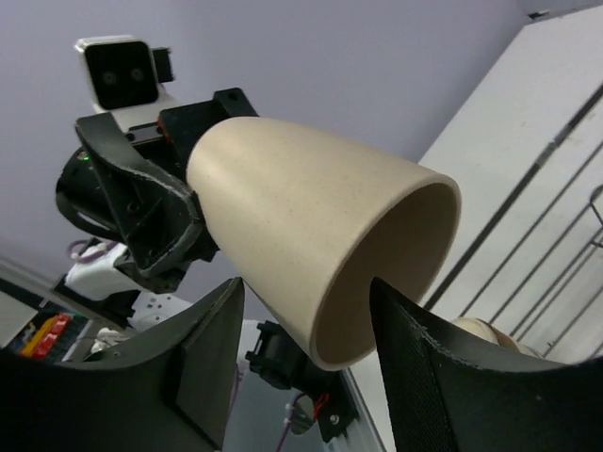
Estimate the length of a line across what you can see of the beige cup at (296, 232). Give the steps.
Physical size ≈ 6.5 cm
Edge pixels: (247, 282), (380, 150)
Size in pixels = √((380 − 247)² + (282 − 150)²) = 187 px
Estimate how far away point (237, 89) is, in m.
0.263
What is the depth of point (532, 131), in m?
0.550
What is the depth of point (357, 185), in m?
0.108
